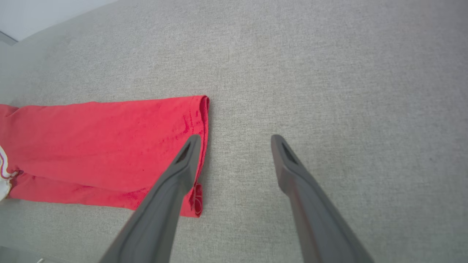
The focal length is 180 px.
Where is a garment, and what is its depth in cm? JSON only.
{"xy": [90, 152], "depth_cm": 22.7}
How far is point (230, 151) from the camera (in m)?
0.19
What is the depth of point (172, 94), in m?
0.23
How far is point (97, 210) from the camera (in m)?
0.21
